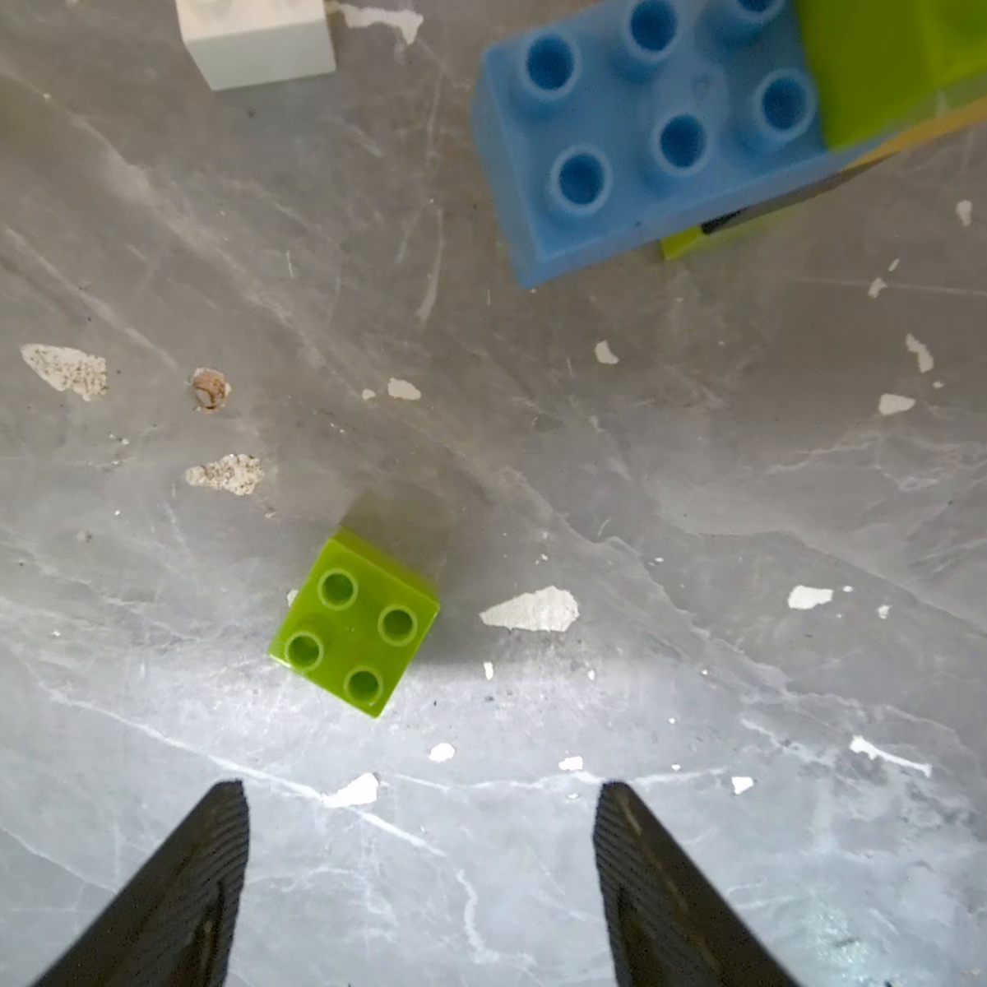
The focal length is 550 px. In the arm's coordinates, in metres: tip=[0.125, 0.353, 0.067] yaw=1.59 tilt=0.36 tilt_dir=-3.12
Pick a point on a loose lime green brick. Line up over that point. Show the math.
Loose lime green brick: pixel (355, 623)
Where the gripper would land: (418, 663)
Error right in the picture ≈ -0.016 m
Error up in the picture ≈ 0.017 m
Picture right, in the arm's axes = (cos(yaw), sin(yaw)) = (cos(1.59), sin(1.59)) = (-0.019, 1.000)
Picture up, in the arm's axes = (-sin(yaw), cos(yaw)) = (-1.000, -0.019)
Move = error right · picture right + error up · picture up = -0.016 · (-0.019, 1.000) + 0.017 · (-1.000, -0.019) = (-0.017, -0.016) m
Goal = tip + move = (0.125, 0.353) + (-0.017, -0.016) = (0.108, 0.337) m
Distance to move = √((-0.017)² + (-0.016)²) = 0.023 m
Lined up already (within 0.02 m)? 0.023 ≥ 0.02, so no
